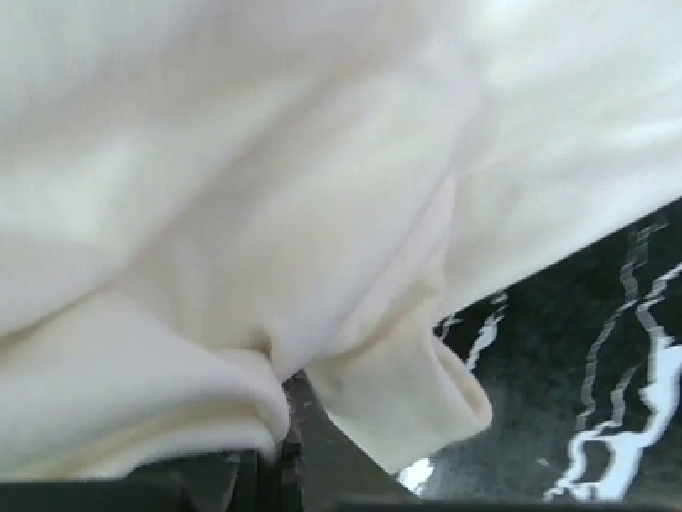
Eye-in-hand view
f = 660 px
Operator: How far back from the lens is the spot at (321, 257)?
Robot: Around 15.2 cm.
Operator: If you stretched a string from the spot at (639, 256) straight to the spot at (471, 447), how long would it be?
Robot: It's about 7.3 cm.
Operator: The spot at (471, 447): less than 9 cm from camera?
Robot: No
